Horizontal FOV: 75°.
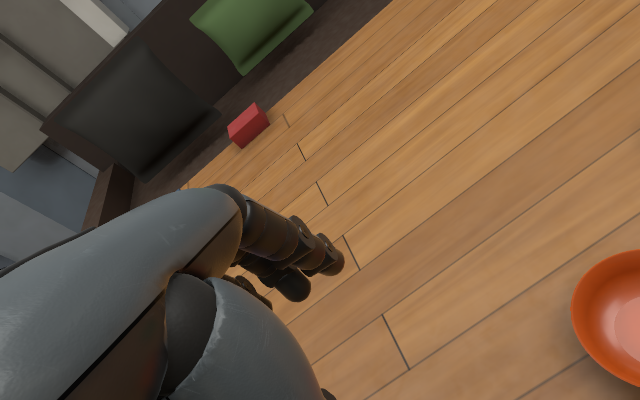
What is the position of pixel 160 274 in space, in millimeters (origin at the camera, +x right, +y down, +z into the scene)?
(-31, 15, 81)

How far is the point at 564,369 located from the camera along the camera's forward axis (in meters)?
0.42

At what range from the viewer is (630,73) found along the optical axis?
568 millimetres

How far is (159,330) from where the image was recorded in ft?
0.24

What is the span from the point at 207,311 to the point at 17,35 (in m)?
3.18

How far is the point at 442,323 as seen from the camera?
52.6 centimetres

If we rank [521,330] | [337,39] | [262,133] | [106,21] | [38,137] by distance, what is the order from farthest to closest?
[38,137] → [106,21] → [337,39] → [262,133] → [521,330]

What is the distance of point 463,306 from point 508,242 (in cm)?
10.2

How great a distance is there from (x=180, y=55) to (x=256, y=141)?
1.73 metres

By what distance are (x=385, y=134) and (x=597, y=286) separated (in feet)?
1.57

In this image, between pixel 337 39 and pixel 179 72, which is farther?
pixel 179 72

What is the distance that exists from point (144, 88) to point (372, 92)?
151.0 cm

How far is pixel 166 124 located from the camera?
2.15 metres

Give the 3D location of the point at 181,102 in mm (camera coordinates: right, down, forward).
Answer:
(-715, -503, 2138)

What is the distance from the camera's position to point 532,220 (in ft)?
1.75

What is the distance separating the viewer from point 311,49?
2324 mm

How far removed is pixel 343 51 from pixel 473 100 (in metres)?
0.53

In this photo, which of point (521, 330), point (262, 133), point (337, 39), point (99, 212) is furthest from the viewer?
point (99, 212)

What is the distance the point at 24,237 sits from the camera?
354.0 centimetres

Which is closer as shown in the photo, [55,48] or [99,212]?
[99,212]

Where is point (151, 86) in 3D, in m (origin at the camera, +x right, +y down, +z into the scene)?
(-0.833, -0.561, 2.047)

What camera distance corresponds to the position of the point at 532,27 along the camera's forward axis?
73.9 cm

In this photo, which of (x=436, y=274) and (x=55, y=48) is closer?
(x=436, y=274)
